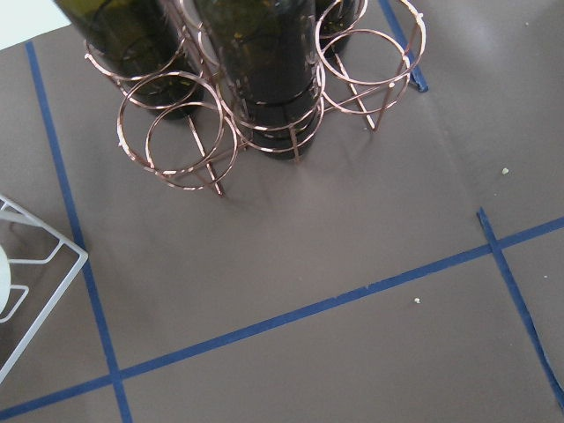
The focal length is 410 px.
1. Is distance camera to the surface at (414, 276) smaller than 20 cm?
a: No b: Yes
a
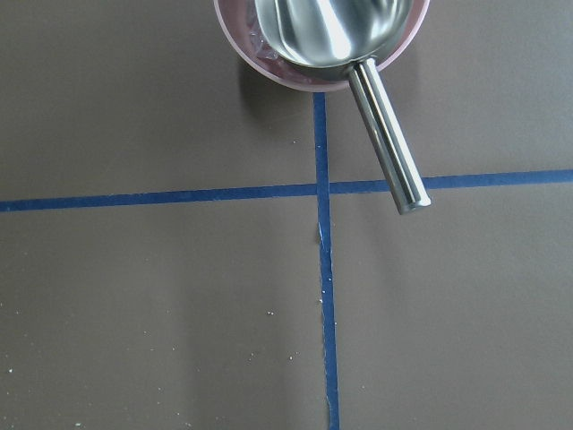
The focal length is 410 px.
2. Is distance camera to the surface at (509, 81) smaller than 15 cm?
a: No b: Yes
a
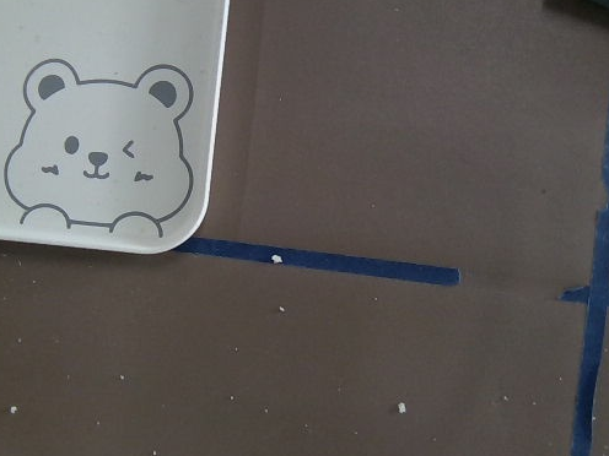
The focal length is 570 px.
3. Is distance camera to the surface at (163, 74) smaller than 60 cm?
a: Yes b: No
a
